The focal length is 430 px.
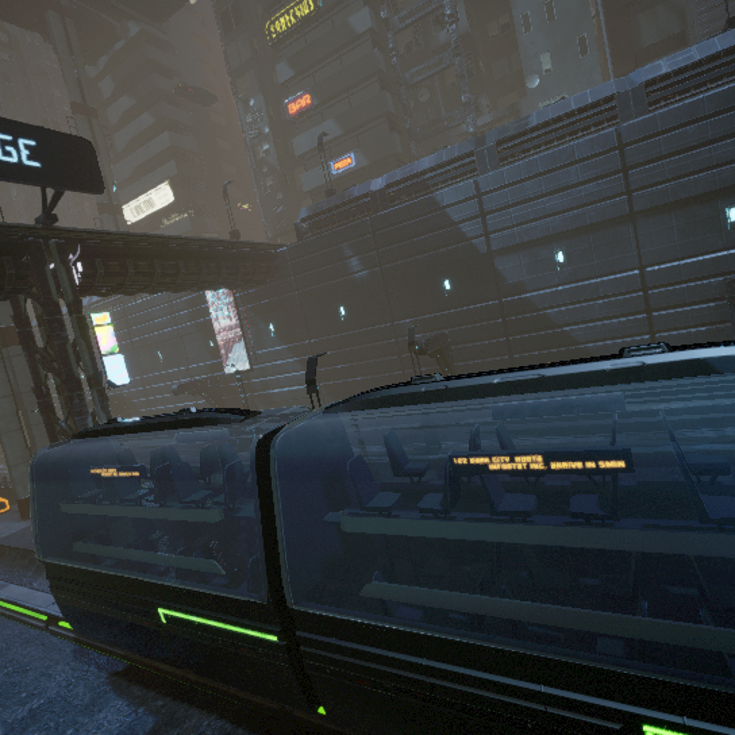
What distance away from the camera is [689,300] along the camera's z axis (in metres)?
17.8

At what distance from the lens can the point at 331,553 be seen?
7.78m

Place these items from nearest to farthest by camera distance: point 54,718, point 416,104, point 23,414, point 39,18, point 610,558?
point 610,558
point 54,718
point 23,414
point 416,104
point 39,18

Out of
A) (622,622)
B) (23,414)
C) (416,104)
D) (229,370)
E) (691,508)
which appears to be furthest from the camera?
(416,104)

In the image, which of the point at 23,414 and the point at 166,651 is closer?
the point at 166,651

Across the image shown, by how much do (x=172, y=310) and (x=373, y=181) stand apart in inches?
736

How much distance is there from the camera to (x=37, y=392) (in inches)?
700

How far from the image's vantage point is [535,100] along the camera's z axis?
29698 millimetres

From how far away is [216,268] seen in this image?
23.0 m

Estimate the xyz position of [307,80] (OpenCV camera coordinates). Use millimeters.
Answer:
(-4900, -23413, 34649)

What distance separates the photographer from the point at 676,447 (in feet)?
15.0

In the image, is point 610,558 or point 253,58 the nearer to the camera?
point 610,558

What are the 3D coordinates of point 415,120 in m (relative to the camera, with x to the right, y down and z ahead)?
(3.81, -19.61, 33.94)

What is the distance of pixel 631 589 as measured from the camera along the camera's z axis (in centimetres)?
609

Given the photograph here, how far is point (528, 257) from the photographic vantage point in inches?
807

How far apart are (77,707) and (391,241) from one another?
70.3 feet

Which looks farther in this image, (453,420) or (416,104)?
(416,104)

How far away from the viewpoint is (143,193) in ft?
159

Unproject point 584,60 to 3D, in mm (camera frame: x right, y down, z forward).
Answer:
(14174, -20117, 27951)

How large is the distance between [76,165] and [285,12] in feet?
93.6

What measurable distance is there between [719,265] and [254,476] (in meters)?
19.5

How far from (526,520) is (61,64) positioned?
2059 inches

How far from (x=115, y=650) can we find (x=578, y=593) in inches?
473
